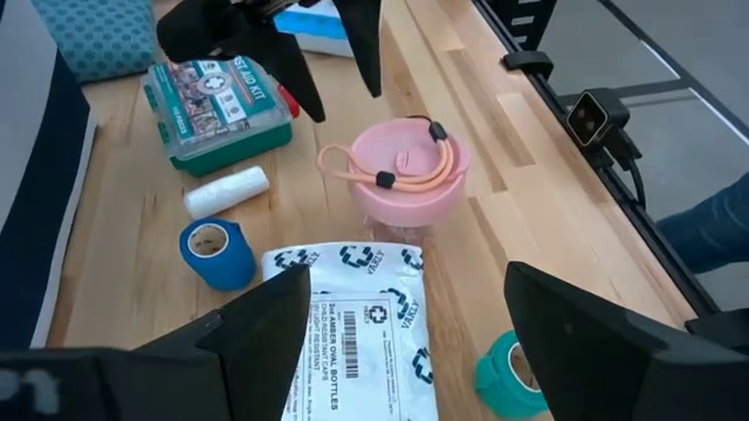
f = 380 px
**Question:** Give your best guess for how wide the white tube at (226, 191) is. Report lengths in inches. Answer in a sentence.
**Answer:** To fit around the white tube at (226, 191), the fingers should spread 1.1 in.

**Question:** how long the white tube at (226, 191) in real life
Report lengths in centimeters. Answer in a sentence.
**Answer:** At its longest, the white tube at (226, 191) measures roughly 7.4 cm.

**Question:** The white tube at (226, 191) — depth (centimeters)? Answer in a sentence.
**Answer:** The white tube at (226, 191) lies at roughly 34.5 cm from the camera.

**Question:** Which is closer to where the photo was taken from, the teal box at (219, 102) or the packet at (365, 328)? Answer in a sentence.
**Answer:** The teal box at (219, 102) and the packet at (365, 328) differ in depth, and the closer of them is the packet.

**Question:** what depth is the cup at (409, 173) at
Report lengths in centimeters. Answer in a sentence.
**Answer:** The distance from the camera to the cup at (409, 173) is 27.5 cm.

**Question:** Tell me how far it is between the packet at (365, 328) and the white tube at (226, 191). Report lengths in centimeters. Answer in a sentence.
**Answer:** The 3D distance between the packet at (365, 328) and the white tube at (226, 191) comes to 18.7 cm.

